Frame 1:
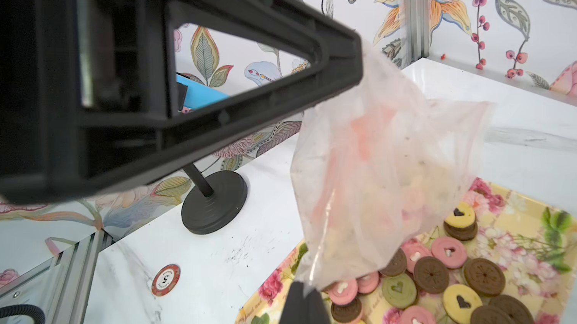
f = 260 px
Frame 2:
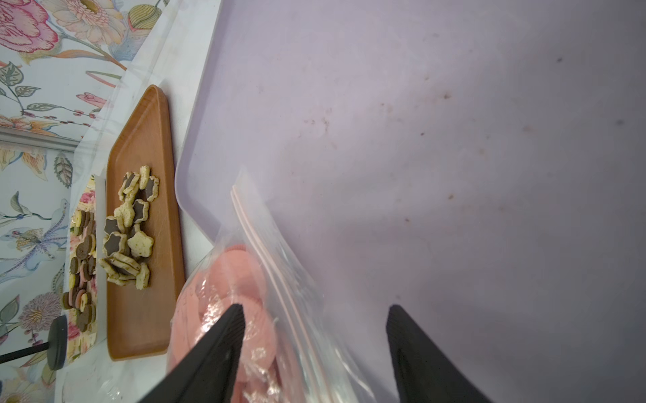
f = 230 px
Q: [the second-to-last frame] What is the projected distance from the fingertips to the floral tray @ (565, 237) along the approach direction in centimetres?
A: 12.2
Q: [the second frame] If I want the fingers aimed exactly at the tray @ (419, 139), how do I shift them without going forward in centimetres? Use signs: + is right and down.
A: 4.9, -6.1
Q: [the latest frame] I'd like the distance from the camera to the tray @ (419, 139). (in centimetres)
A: 10.9
